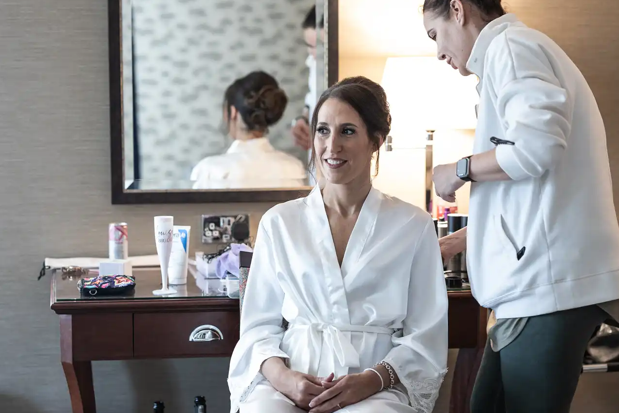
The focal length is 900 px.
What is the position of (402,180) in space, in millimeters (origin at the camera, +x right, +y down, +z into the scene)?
(296, -84, 2864)

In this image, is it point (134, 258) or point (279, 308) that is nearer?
point (279, 308)

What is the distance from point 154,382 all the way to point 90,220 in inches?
21.3

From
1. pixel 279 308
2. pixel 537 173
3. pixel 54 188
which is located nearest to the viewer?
pixel 537 173

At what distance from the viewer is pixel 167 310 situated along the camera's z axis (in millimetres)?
2318

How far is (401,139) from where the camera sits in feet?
9.29

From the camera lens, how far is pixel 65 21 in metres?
2.70

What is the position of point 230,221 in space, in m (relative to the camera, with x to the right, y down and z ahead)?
(-0.25, 0.05, 2.80)

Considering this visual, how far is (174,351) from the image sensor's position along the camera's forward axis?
2344mm

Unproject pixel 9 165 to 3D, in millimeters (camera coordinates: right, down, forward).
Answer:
(-893, -122, 2700)

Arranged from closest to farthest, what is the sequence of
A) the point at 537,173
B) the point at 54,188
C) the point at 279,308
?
1. the point at 537,173
2. the point at 279,308
3. the point at 54,188

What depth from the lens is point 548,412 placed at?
1.84m

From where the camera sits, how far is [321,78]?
2786 millimetres

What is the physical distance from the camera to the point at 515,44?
1.81 meters

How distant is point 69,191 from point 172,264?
1.69ft

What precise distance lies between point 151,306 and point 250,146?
696 millimetres

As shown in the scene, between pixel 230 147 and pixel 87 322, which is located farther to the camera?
pixel 230 147

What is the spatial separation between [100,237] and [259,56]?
2.42 ft

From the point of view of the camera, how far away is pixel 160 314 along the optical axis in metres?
2.32

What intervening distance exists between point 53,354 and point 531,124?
1.69 meters

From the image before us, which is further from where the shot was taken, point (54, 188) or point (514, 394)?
point (54, 188)

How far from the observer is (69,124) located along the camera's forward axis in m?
2.72

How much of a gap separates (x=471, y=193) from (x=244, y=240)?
1.02 m
